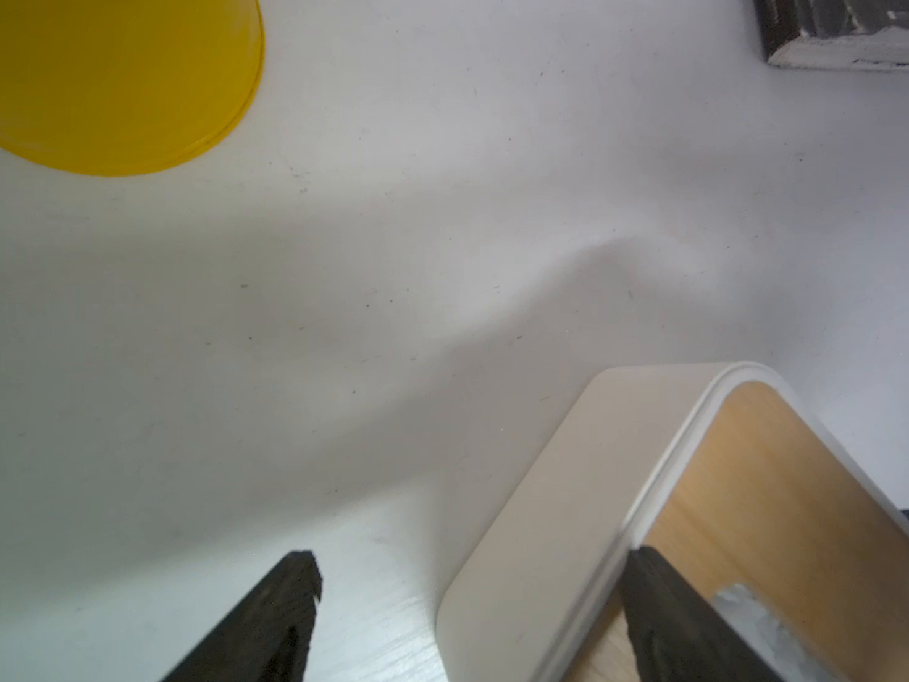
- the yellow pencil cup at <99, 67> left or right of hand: Left
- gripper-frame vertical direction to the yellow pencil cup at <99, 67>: Up
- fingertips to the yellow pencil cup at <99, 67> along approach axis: 1.7 in
